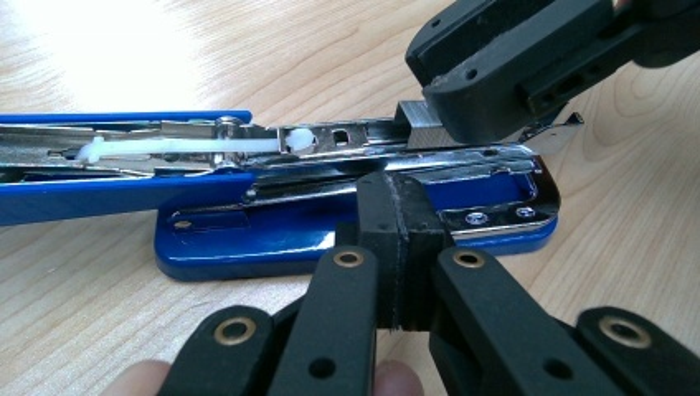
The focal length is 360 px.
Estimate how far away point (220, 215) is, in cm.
10.2
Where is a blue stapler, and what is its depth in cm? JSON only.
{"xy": [246, 185], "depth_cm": 9.4}
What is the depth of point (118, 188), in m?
0.085
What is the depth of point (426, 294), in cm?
6.8
